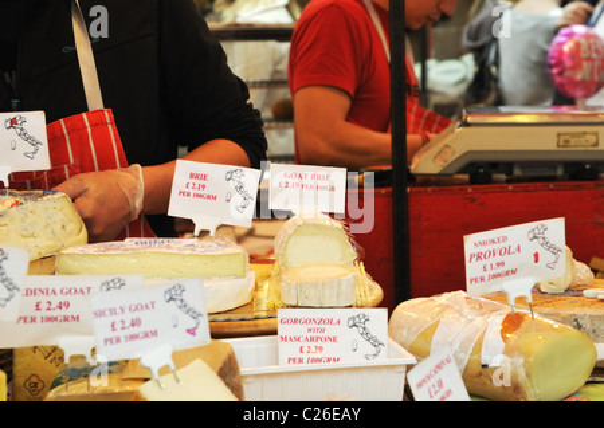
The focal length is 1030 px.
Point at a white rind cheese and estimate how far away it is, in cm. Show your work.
Pixel: (171, 264)
Endpoints: (59, 252), (254, 275)
Apparent size = sqrt((254 - 59)**2 + (275 - 252)**2) = 196 px
Real size ~ 28.0 cm
Depth = focal length * real size / apparent size = 1030 * 28.0 / 196 = 147.1 cm
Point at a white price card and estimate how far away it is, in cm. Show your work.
Pixel: (151, 318)
Endpoints: (94, 329), (204, 309)
Apparent size = sqrt((204 - 94)**2 + (329 - 309)**2) = 112 px
Real size ~ 13.2 cm
Depth = focal length * real size / apparent size = 1030 * 13.2 / 112 = 121.4 cm
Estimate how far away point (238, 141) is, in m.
1.854
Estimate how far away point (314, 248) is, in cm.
155.8
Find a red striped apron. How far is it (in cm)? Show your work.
Pixel: (81, 157)
Endpoints: (47, 129), (155, 235)
Apparent size = sqrt((155 - 47)**2 + (235 - 129)**2) = 151 px
Real size ~ 25.2 cm
Depth = focal length * real size / apparent size = 1030 * 25.2 / 151 = 171.9 cm
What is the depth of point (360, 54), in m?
2.185
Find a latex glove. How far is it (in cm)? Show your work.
Pixel: (106, 199)
Endpoints: (77, 209), (144, 187)
Apparent size = sqrt((144 - 77)**2 + (209 - 187)**2) = 71 px
Real size ~ 11.2 cm
Depth = focal length * real size / apparent size = 1030 * 11.2 / 71 = 162.5 cm
